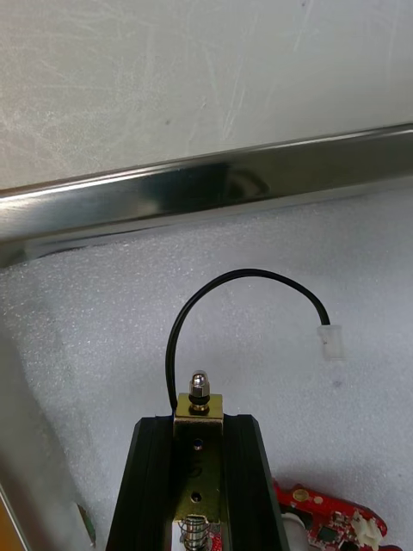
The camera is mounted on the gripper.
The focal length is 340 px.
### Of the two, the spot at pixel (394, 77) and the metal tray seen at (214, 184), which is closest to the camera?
metal tray seen at (214, 184)

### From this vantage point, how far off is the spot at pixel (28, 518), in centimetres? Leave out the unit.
11.0

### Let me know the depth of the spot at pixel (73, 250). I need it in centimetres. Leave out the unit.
10.8

